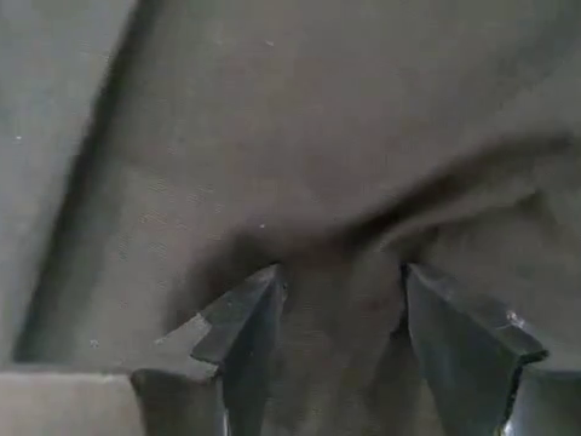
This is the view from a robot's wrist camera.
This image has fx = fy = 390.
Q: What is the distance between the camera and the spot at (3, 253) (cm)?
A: around 11.2 centimeters
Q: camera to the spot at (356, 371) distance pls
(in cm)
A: around 11.0 centimeters
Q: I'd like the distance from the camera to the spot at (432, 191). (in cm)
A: around 10.3 centimeters
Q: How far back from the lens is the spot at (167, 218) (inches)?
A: around 4.4 inches
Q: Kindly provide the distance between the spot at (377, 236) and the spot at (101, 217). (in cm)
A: around 7.8 centimeters
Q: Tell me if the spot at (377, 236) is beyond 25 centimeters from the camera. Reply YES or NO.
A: NO
